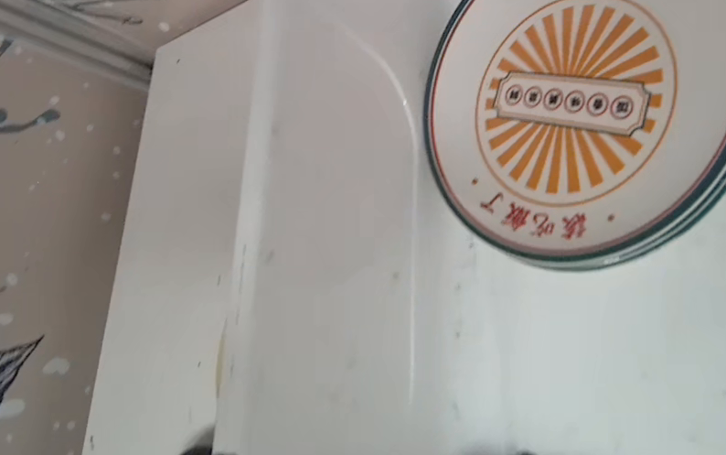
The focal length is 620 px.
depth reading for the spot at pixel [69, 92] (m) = 0.735
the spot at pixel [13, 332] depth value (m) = 0.689
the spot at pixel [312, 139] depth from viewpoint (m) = 0.313
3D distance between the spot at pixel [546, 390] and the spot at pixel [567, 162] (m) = 0.109
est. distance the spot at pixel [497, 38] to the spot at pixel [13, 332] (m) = 0.601
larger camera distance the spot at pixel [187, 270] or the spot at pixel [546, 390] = spot at pixel [187, 270]
